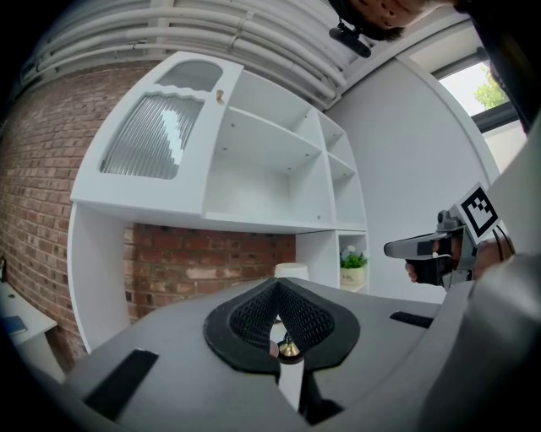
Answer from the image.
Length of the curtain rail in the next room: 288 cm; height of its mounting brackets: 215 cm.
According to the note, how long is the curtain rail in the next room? 288 cm
In this picture, how far from the camera is the brick wall at (x=211, y=261) in mm? A rough figure will do. 474
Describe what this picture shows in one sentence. A wide, upward-looking view past a gripper shows a white cabinet with open shelves and a ribbed-glass door, with brickwork around it, pipes along the ceiling and a second hand-held device on the right.
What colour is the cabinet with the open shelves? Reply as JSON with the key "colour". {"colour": "white"}
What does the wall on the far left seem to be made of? Reddish-brown bricks
Give me the range from the camera to the surface at (x=274, y=126). Report lengths in mm. A rough figure will do. 366
